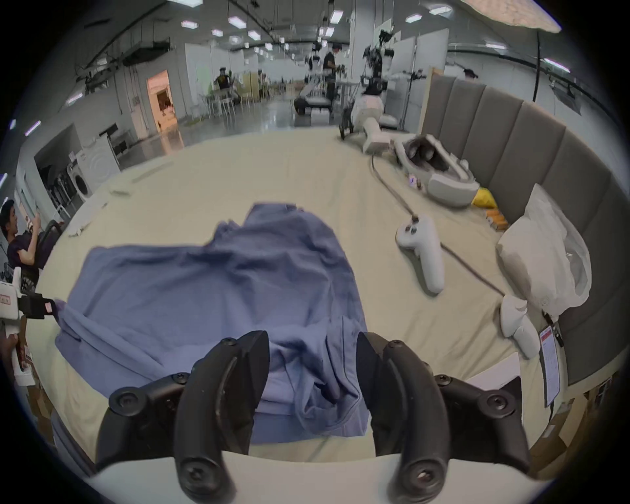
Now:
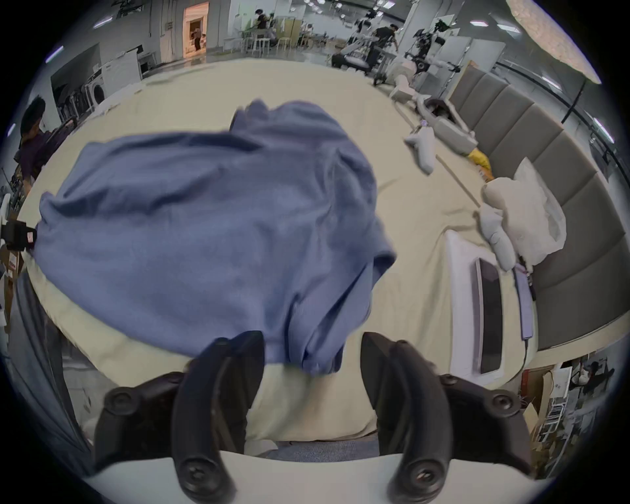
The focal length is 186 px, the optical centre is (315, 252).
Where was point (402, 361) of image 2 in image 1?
on the gripper
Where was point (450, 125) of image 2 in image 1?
[444, 179]
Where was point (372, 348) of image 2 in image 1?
on the gripper
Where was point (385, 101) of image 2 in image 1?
[360, 164]
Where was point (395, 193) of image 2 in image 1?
hidden
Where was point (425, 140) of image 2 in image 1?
[425, 242]
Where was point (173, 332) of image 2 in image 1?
out of view
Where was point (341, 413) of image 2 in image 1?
out of view
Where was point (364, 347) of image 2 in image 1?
on the gripper
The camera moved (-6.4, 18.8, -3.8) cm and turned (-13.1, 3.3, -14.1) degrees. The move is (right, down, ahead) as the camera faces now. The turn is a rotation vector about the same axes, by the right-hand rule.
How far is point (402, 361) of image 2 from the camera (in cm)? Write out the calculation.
In image 1: it moves with the camera, so can't triangulate
Estimated depth ≈ 6.8 cm
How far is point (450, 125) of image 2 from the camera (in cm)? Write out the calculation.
In image 1: (444, 179)
Lens distortion: too large to triangulate
Estimated depth ≈ 33.6 cm
